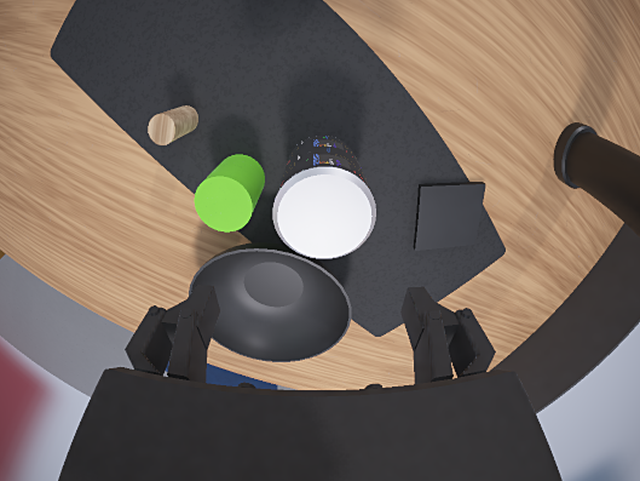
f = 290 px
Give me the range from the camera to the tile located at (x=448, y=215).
311 millimetres
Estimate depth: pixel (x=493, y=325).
444 millimetres
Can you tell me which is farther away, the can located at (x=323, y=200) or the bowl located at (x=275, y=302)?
the bowl
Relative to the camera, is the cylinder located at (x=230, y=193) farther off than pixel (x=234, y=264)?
no
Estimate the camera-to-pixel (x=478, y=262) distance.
361 millimetres
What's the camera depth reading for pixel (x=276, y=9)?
201 millimetres
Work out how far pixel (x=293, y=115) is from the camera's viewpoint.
260 millimetres
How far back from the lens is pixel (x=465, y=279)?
377 millimetres
